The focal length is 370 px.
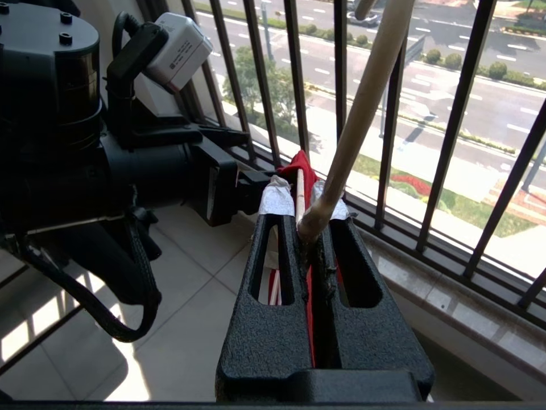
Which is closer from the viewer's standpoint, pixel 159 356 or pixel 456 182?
pixel 456 182

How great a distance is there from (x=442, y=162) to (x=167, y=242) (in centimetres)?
120.5

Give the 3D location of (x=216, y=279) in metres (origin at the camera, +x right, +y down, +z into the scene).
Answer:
(-0.222, 0.293, 1.445)

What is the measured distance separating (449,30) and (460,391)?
937 mm

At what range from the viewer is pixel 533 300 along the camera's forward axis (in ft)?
2.684

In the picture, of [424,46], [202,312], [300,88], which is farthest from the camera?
[202,312]

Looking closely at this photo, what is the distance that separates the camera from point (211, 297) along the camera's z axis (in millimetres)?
1399

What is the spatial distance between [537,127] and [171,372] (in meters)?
1.205

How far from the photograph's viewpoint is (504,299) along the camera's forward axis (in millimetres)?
836

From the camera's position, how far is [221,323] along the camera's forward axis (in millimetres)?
1317

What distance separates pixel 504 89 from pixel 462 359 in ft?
2.431

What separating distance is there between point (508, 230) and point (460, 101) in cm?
32.6

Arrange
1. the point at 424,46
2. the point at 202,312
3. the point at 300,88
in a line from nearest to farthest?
1. the point at 424,46
2. the point at 300,88
3. the point at 202,312

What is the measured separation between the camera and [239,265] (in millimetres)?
1467

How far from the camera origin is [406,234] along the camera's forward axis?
3.317 ft

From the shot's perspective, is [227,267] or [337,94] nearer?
[337,94]

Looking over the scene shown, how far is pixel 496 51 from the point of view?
22.89 inches

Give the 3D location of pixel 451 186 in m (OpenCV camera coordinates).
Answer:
(0.399, -0.041, 0.820)

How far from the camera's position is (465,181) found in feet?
2.579

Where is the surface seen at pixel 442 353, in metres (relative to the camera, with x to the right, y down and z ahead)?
(0.494, 0.432, 1.067)

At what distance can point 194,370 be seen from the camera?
1216mm

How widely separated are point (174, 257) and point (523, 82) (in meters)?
1.339

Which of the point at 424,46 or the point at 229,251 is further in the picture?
the point at 229,251
